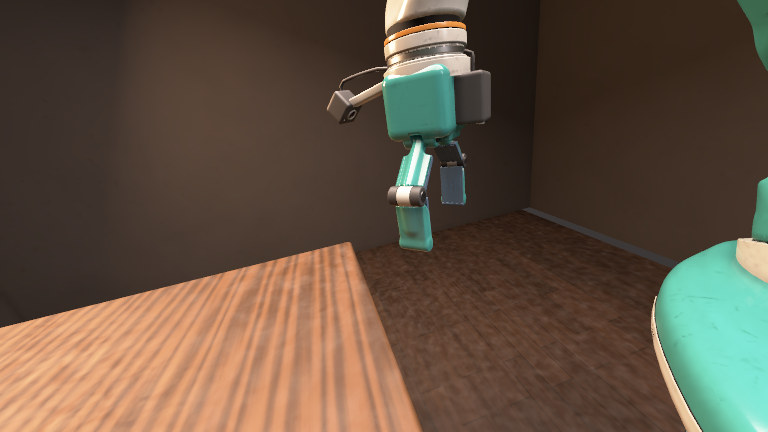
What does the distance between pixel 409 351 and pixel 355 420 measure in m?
1.072

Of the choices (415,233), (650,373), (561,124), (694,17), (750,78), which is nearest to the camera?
(415,233)

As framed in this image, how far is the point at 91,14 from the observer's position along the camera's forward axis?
1514 mm

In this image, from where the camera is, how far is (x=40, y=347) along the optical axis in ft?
1.952

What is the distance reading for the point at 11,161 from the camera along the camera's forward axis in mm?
1614

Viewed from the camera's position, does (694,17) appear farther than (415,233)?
Yes

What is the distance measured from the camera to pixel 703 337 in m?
0.255

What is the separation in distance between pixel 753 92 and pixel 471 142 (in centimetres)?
146.8

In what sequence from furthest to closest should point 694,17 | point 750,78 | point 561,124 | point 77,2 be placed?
point 561,124
point 77,2
point 694,17
point 750,78

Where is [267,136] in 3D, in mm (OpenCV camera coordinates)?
(-835, -570, 1936)

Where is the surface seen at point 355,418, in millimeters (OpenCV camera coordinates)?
(-38, 269, 359)

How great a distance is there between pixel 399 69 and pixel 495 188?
103.29 inches

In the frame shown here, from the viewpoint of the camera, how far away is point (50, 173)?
1.679 metres

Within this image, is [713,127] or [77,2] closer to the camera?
[713,127]

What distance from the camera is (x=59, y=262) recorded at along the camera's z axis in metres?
1.837

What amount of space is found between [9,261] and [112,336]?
7.166ft

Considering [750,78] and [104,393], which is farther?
[750,78]

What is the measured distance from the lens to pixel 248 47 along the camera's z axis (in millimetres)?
1748

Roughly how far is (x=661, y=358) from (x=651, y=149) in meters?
2.018

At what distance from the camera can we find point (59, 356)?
558 millimetres

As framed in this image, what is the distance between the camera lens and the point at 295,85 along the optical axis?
1.884 meters

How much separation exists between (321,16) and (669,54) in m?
2.066

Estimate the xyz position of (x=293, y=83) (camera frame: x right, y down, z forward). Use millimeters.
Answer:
(-629, -921, 1877)
